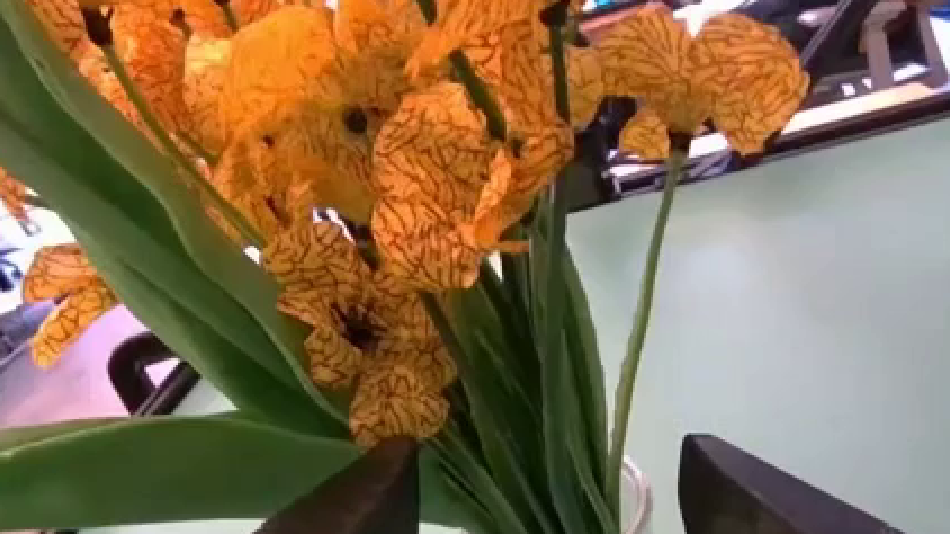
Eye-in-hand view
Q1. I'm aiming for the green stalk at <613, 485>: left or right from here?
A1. right

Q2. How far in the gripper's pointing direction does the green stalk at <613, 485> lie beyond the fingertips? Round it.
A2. around 0.05 m

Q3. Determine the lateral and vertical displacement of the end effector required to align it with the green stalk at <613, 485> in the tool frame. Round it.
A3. right by 0.02 m / down by 0.03 m

